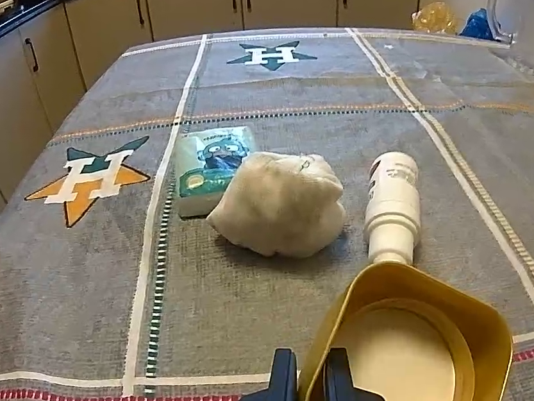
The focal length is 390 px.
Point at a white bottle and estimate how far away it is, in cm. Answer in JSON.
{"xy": [394, 207], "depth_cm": 19.5}
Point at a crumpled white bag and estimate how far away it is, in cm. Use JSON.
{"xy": [279, 210], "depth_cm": 17.4}
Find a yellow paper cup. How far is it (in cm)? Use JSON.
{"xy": [417, 364], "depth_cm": 13.5}
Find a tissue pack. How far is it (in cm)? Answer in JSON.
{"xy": [211, 169], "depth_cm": 22.4}
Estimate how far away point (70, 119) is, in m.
0.324
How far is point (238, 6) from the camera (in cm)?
126.4
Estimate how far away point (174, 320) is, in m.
0.178
